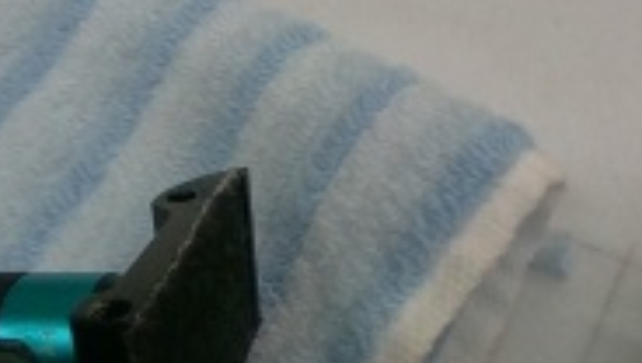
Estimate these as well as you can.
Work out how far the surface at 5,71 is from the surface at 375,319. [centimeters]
9 centimeters
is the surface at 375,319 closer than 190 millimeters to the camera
yes
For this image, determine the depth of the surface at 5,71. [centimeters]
14 centimeters
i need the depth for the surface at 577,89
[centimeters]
13 centimeters
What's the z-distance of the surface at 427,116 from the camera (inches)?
4 inches
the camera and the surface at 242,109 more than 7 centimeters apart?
yes
